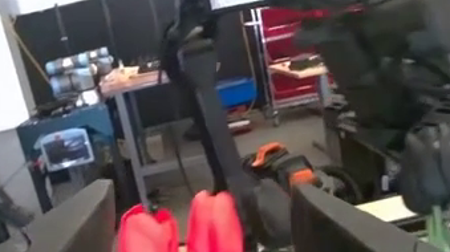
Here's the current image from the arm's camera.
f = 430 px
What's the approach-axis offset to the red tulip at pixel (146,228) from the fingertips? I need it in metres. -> Approx. 0.104 metres.
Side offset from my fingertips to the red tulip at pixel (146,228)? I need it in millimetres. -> Left 21 millimetres.
